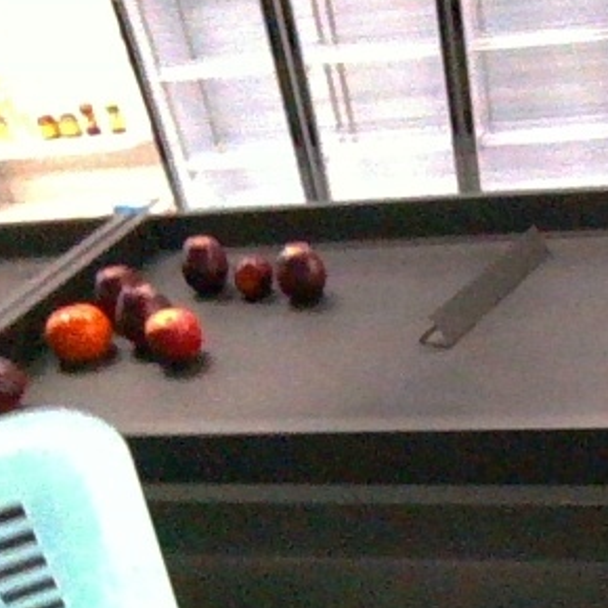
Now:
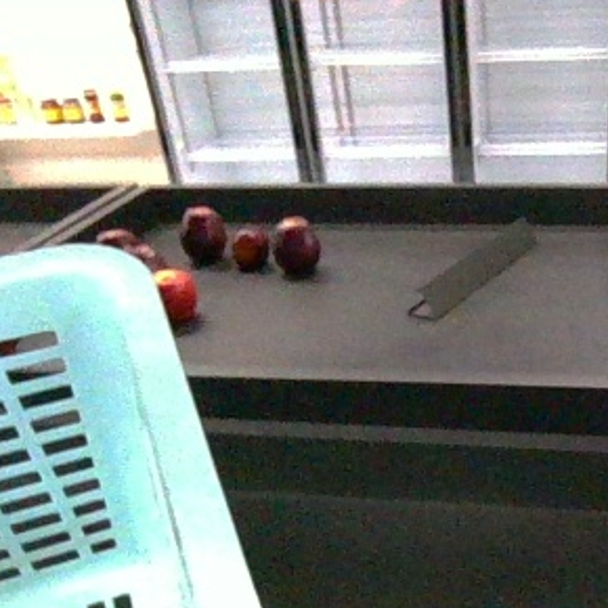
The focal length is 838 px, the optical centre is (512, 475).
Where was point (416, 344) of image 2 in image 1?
[431, 378]
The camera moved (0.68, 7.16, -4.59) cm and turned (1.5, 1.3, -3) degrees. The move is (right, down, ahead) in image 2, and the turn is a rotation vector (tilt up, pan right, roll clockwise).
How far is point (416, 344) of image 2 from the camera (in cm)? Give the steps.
Match in image 1: (431, 378)
Lens distortion: small
Without the rotation = (431, 378) rotated by (-1.5, -1.3, 3) degrees = (417, 395)
Parallax in y = 395 - 344 = 51 px
Pixels from centre = 395 - 475 = -80 px
Depth = (focal length × move down - pixels from centre × move ahead) / parallax = (838 × 7.16 - (-80) × (-4.59)) / 51 = (6000.08 - 367.2) / 51 = 5632.88 / 51 = 110.4 cm
